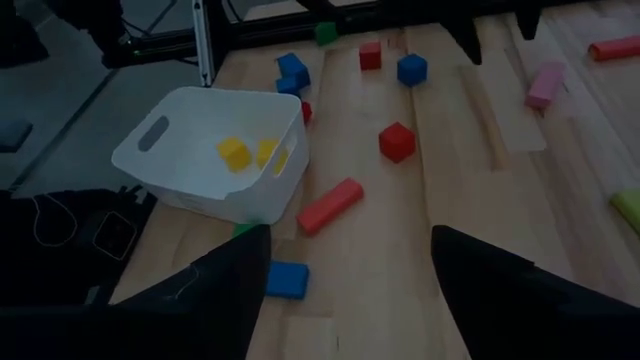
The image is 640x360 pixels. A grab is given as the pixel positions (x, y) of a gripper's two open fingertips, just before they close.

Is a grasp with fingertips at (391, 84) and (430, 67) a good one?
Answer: Yes

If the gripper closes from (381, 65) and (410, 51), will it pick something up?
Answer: No

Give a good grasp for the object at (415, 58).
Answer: [[390, 77], [433, 74]]

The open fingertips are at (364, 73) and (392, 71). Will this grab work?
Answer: No

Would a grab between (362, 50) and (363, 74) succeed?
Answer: Yes

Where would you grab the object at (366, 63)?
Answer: [[353, 63], [388, 58]]

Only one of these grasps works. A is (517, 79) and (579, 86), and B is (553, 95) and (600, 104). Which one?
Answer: A

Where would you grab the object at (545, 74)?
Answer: [[525, 81], [568, 89]]

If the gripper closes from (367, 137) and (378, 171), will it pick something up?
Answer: No

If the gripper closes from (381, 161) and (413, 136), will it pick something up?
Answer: Yes

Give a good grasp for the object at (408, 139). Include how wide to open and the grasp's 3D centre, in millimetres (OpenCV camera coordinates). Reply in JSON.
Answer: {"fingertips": [[378, 170], [429, 136]], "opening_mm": 77, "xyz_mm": [95, -33, 379]}

